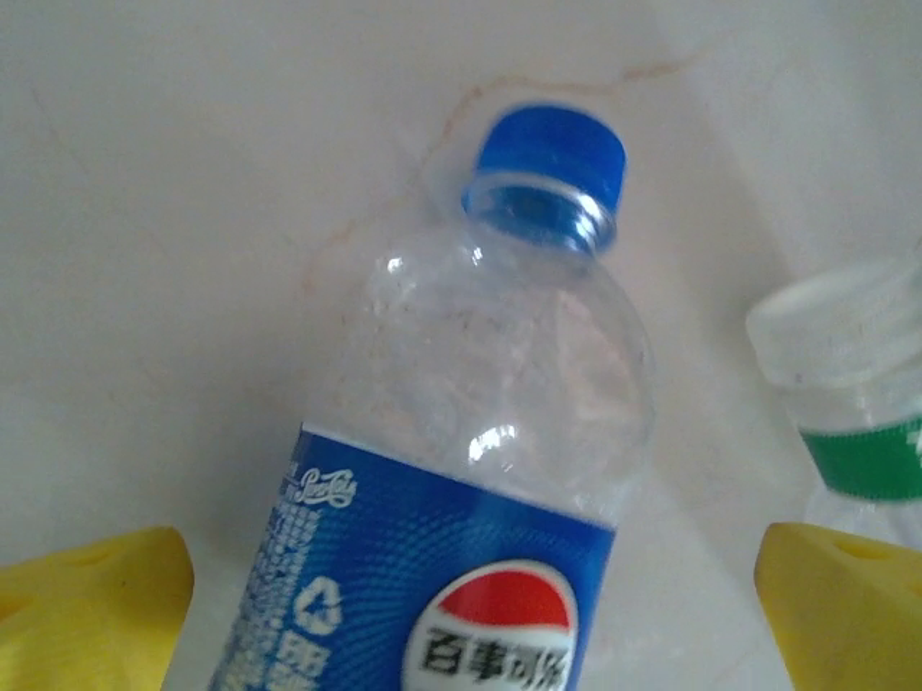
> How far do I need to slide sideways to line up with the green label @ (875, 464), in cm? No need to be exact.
9 cm right.
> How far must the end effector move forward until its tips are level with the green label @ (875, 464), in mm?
About 32 mm.
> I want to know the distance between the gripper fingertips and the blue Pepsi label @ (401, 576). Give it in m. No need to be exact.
About 0.03 m.
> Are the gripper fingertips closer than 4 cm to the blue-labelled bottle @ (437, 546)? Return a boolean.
True
